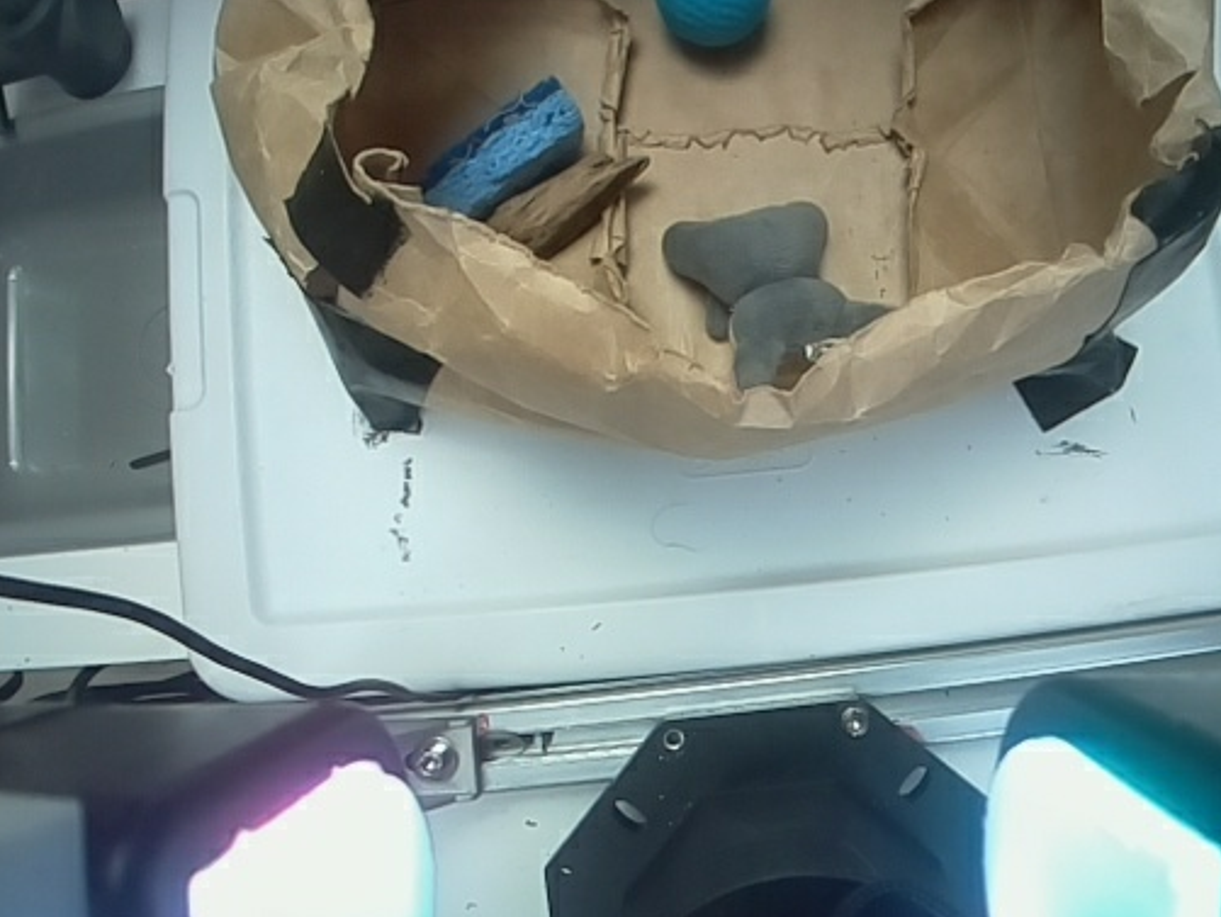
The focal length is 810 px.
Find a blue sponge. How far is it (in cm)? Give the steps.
Position in the image: (533, 137)
Edges: (485, 126), (525, 189)
Size in the image = √((525 − 485)² + (189 − 126)²) = 75 px
True size ≈ 2.4 cm
Distance = focal length × true size / size in the image = 810 × 2.4 / 75 = 25.9 cm
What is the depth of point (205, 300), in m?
0.30
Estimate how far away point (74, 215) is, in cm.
31.4
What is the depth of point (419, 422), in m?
0.29
